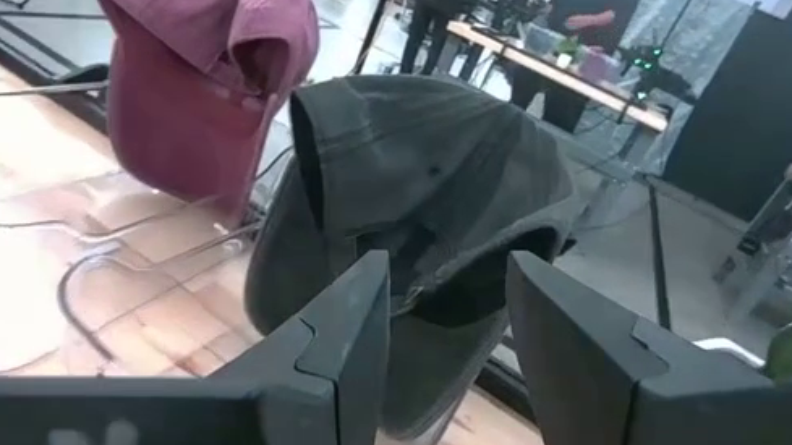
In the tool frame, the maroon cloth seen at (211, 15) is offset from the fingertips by 16.5 centimeters left, 3.0 centimeters up and 35.3 centimeters forward.
